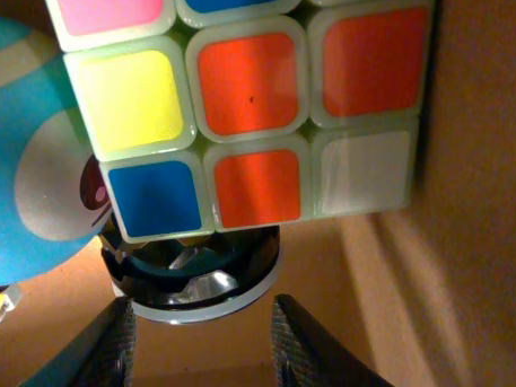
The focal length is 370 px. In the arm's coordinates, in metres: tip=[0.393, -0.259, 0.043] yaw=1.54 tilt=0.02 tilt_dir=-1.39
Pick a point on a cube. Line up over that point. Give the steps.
Cube: at (129, 80)
Where the gripper would land: (204, 303)
Error right in the picture ≈ -0.012 m
Error up in the picture ≈ 0.061 m
Picture right, in the arm's axes = (cos(yaw), sin(yaw)) = (cos(1.54), sin(1.54)) = (0.031, 1.000)
Picture up, in the arm's axes = (-sin(yaw), cos(yaw)) = (-1.000, 0.031)
Move = error right × picture right + error up × picture up = -0.012 × (0.031, 1.000) + 0.061 × (-1.000, 0.031) = (-0.061, -0.010) m
Goal = tip + move = (0.393, -0.259) + (-0.061, -0.010) = (0.332, -0.269) m
Length of the move = √((-0.061)² + (-0.010)²) = 0.062 m
Lined up to begin with (within 0.02 m)? 0.062 ≥ 0.02, so no
